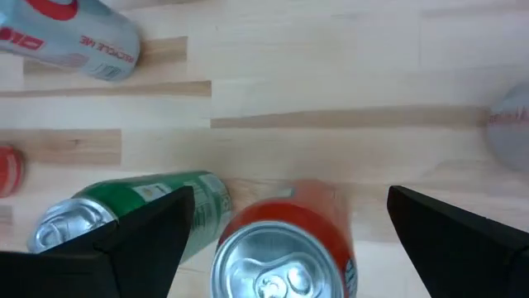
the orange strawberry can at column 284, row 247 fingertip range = 0.8 inches
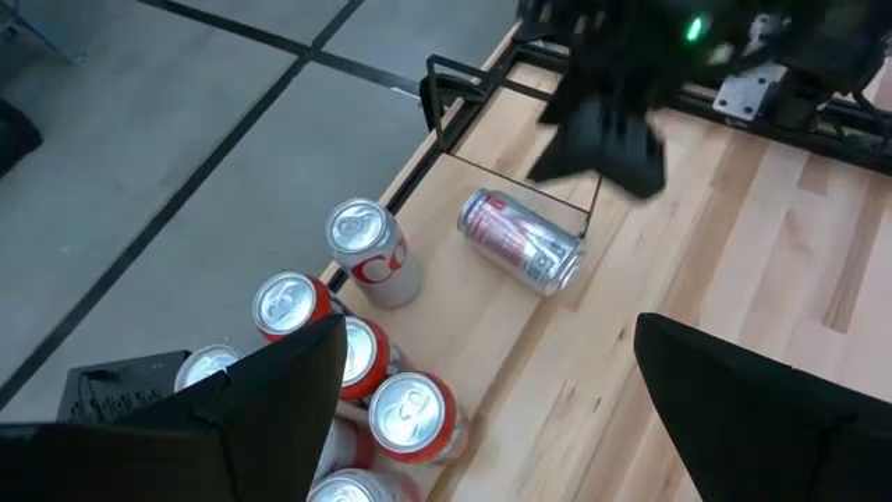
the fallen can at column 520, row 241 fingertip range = 13.1 inches
